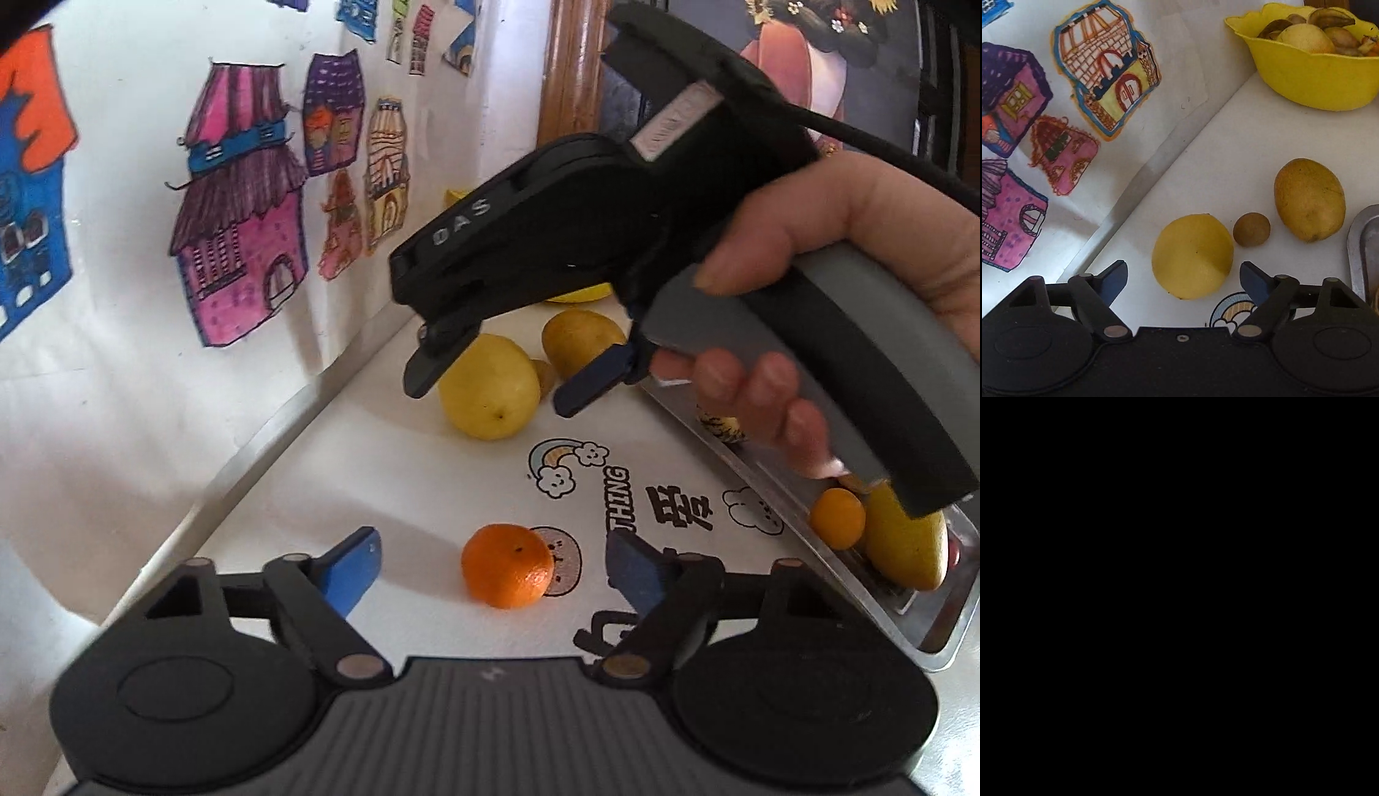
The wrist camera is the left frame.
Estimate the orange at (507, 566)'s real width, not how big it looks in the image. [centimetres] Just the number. 3.3
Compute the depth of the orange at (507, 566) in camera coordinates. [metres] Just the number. 0.149
